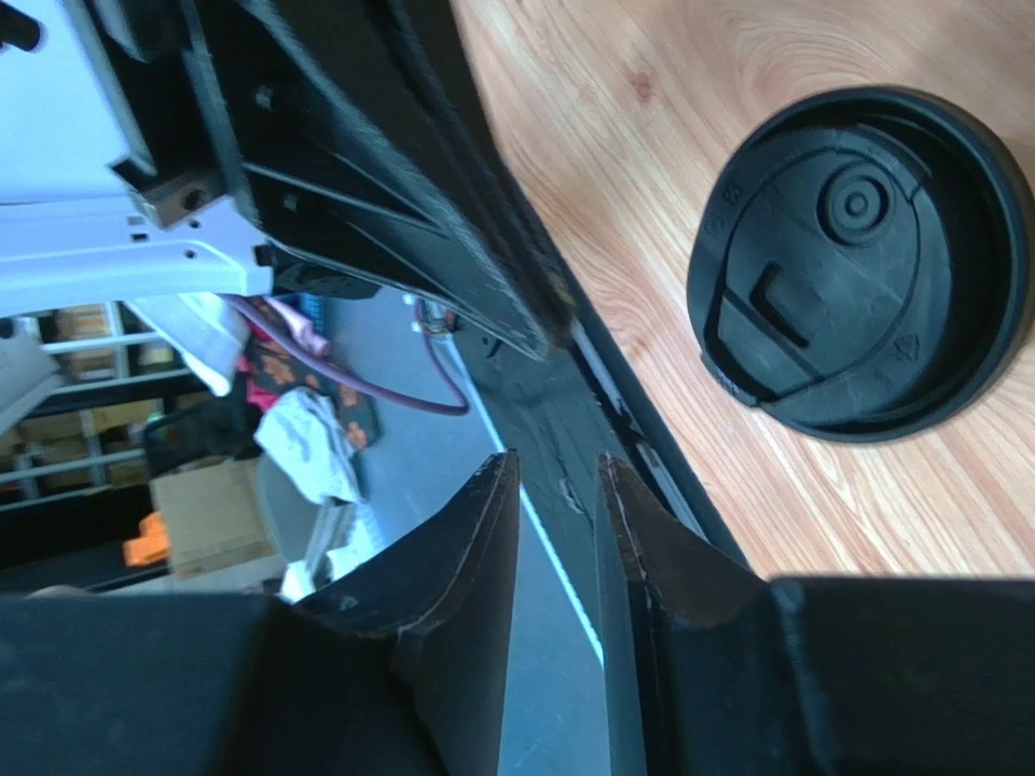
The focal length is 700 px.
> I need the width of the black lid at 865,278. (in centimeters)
roughly 7.9cm
